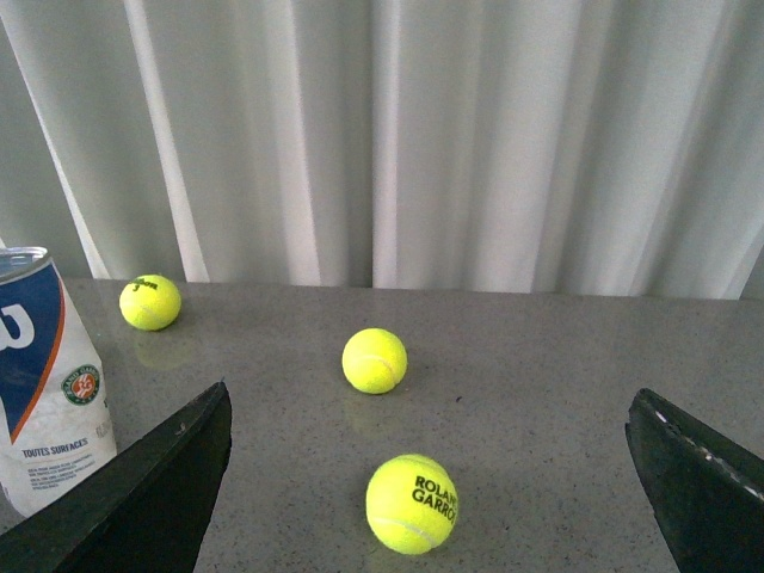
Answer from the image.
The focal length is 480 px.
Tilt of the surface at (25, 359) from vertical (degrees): 5
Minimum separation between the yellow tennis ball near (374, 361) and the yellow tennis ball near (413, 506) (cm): 12.4
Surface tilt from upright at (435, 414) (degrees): 90
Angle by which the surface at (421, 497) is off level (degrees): 31
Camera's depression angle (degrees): 29
